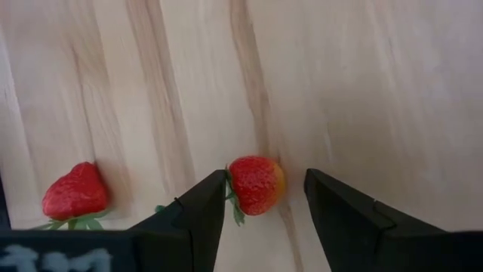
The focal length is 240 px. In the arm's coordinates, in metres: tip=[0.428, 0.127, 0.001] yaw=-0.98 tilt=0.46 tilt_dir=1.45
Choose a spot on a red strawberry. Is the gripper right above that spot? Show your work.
Red strawberry: at (76, 197)
Spot straight below the gripper: (266, 178)
Error right in the picture: about -0.110 m
Error up in the picture: about -0.019 m
Picture right, in the arm's axes = (cos(yaw), sin(yaw)) = (cos(-0.98), sin(-0.98)) = (0.557, -0.830)
Picture up, in the arm's axes = (-sin(yaw), cos(yaw)) = (0.830, 0.557)
Move = error right * picture right + error up * picture up = -0.110 * (0.557, -0.830) + (-0.019) * (0.830, 0.557) = (-0.077, 0.081) m
New position = tip + move = (0.428, 0.127) + (-0.077, 0.081) = (0.351, 0.208) m
Length of the move = sqrt((-0.077)^2 + 0.081^2) = 0.112 m
Lined up (within 0.02 m)? 0.112 >= 0.02, so no
